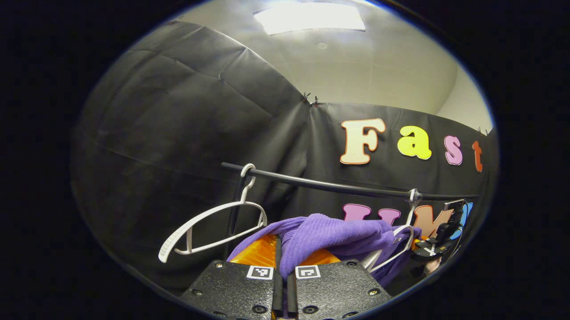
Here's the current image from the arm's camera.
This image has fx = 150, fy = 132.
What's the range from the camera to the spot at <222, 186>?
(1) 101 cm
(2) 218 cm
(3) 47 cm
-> (3)
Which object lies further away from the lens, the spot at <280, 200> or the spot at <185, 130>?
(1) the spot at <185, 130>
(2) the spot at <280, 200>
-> (2)
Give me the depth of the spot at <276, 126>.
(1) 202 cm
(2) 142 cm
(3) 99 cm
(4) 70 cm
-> (4)
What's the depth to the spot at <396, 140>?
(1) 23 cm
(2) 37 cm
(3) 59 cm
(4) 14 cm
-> (3)
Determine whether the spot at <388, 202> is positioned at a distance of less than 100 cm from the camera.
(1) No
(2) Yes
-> (2)
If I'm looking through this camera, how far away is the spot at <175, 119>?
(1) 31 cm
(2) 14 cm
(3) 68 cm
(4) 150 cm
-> (1)
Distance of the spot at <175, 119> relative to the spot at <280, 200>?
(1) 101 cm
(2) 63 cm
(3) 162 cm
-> (2)
